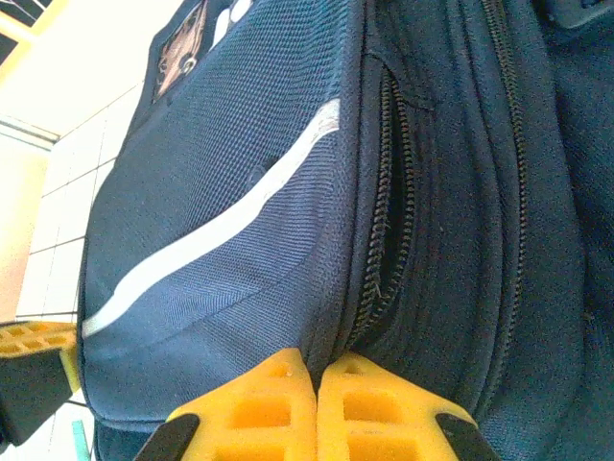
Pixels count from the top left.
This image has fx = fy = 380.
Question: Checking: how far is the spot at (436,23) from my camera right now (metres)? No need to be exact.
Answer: 0.10 metres.

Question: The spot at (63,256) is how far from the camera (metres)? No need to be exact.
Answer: Approximately 0.53 metres.

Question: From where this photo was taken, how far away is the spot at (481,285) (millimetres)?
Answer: 102 millimetres from the camera.

